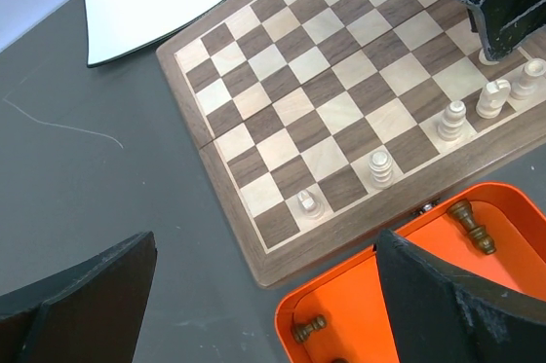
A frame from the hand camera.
What is the fingertip distance to the pale pawn seen at 495,93 (inches)?
Roughly 8.1 inches

What is the fingertip distance to the chessboard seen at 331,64 (inches)?
Roughly 9.4 inches

